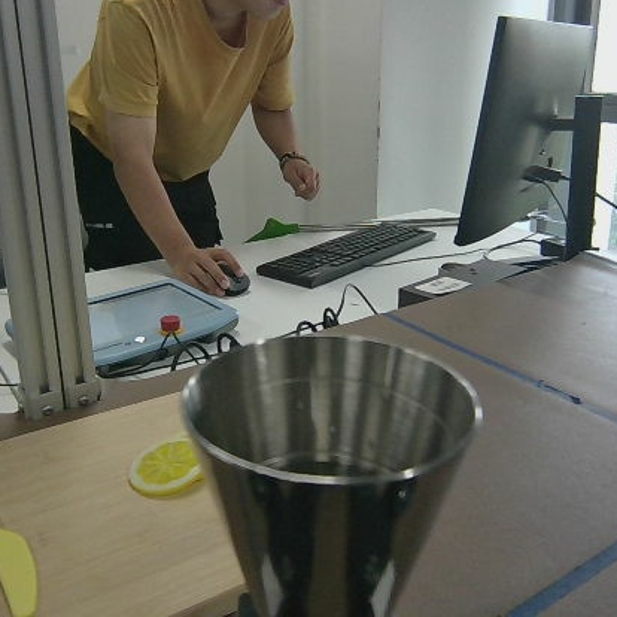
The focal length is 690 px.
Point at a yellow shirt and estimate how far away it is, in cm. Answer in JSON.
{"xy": [160, 64], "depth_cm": 141.5}
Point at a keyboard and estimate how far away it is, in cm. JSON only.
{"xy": [339, 258], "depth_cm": 134.9}
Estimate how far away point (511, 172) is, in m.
1.061
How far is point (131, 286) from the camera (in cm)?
125.9
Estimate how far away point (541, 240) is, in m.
1.459
